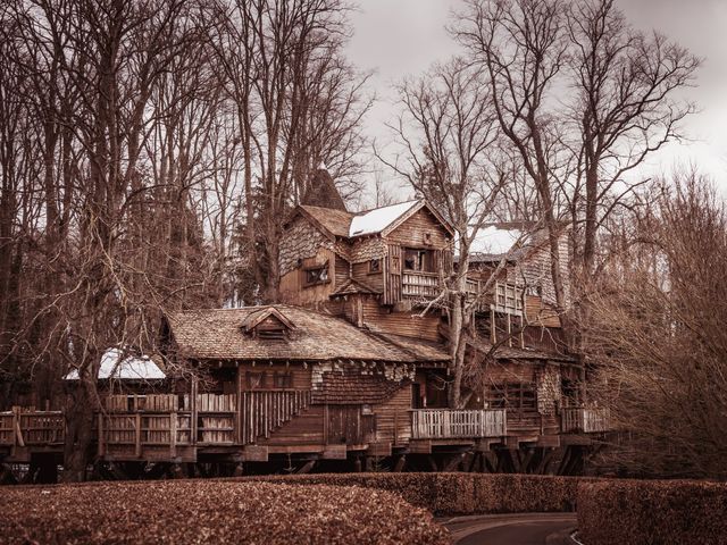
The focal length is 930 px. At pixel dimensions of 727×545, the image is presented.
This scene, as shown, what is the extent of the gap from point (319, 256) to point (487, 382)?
31.1ft

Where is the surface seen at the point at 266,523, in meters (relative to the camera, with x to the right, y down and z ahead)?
(-1.30, 3.36, 12.46)

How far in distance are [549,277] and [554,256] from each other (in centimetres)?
720

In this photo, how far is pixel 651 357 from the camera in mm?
23250

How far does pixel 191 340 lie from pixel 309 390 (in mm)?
4595

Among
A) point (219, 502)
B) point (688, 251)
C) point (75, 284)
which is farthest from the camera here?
point (75, 284)

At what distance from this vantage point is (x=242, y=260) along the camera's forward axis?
50.4 metres

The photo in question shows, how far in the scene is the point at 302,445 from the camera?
31938mm

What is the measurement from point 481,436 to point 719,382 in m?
17.0

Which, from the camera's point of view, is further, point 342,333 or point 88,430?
point 342,333

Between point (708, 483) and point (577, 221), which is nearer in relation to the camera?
point (708, 483)

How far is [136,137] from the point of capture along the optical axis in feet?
97.0

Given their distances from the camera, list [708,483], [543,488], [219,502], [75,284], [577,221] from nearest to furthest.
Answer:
[219,502] → [708,483] → [75,284] → [543,488] → [577,221]

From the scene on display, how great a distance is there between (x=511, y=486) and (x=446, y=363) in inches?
259

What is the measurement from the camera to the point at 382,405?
118 feet

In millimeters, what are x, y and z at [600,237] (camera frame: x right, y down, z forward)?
(12883, -1885, 50781)

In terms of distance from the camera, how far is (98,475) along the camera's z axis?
102ft

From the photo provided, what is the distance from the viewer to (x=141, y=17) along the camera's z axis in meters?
28.0

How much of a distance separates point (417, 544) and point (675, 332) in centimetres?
1345

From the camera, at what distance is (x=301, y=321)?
1431 inches

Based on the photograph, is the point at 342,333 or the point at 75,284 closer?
the point at 75,284

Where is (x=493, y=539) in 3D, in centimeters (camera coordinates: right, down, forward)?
(355, 731, 2552)

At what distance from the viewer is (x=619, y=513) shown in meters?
21.2
